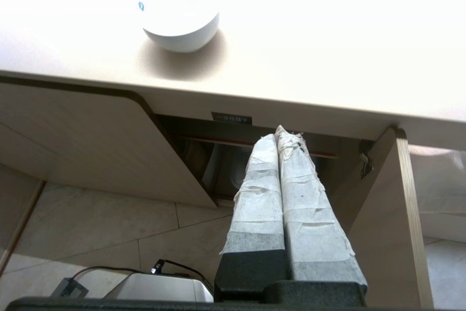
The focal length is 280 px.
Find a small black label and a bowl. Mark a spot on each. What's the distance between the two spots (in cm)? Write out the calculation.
Small black label: pixel (227, 118), depth ≈ 47.2 cm
Bowl: pixel (179, 20), depth ≈ 39.3 cm
Gap in the image plane ≈ 14.0 cm
Depth gap = 47.2 - 39.3 = 7.9 cm
Straight-line distance = sqrt(gap in the image plane^2 + depth gap^2) = sqrt(14.0^2 + 7.9^2) = 16.1 cm
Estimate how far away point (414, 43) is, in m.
0.423
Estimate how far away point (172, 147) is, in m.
0.609
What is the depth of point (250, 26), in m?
0.440
